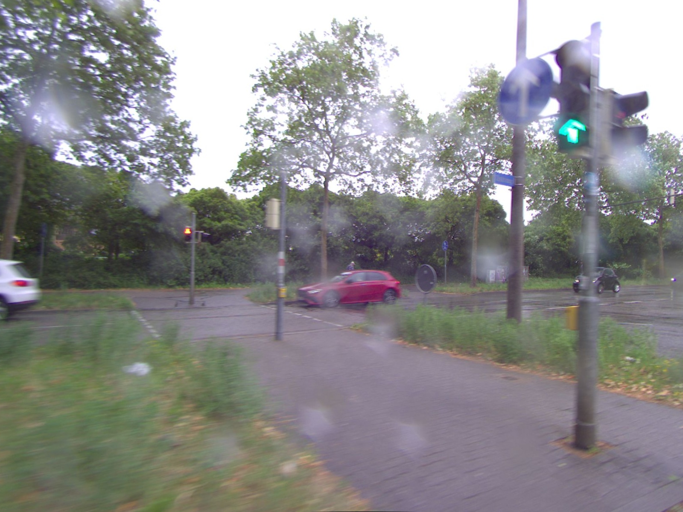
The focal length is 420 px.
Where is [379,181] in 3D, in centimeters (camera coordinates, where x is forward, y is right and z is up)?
(2251, 207, 387)

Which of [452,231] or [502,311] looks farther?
[452,231]

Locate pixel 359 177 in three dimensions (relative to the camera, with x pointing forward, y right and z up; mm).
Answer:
(21124, 905, 3793)

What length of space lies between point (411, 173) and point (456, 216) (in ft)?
36.0

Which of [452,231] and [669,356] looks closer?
[669,356]

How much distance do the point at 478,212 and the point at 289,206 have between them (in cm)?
1397

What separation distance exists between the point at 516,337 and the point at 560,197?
2697 cm

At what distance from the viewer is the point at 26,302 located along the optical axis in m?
11.7

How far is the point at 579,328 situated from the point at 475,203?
74.7 ft

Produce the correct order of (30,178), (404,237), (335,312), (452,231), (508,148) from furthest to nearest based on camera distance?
(452,231)
(404,237)
(30,178)
(335,312)
(508,148)

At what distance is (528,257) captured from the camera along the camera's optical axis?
124 feet

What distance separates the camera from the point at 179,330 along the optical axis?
733 centimetres

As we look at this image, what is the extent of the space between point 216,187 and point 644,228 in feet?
141

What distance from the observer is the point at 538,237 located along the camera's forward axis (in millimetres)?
38337

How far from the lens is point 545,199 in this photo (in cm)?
2915

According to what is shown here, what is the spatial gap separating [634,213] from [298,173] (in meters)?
32.6

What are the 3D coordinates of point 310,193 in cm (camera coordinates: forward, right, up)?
(2719, -193, 383)

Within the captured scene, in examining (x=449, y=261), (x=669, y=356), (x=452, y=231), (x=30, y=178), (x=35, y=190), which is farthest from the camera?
(x=449, y=261)

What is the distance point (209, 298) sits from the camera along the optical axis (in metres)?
17.4

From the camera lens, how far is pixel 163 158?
1810cm

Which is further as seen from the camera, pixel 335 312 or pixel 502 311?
pixel 335 312

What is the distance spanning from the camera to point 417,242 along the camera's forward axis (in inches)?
1205

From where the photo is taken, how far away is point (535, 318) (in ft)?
23.9
